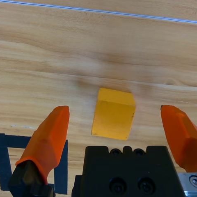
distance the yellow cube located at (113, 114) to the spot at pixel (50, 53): 9 centimeters
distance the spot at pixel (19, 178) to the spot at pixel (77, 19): 15 centimeters
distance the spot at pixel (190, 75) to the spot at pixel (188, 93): 2 centimeters
